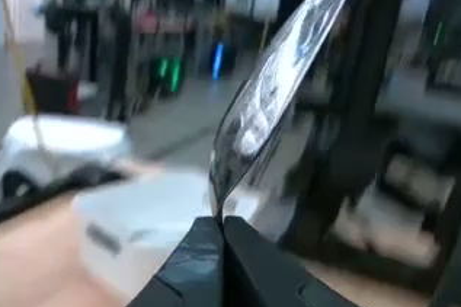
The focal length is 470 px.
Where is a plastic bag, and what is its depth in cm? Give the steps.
Pixel: (285, 54)
Edge pixels: (254, 67), (297, 88)
Size in the image = sqrt((297 - 254)**2 + (88 - 67)**2) = 48 px
Physical size ~ 1.1 cm
Depth = focal length * physical size / size in the image = 470 * 1.1 / 48 = 10.8 cm
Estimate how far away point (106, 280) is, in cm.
50.3
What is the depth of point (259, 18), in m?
4.971
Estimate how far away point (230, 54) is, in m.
5.088
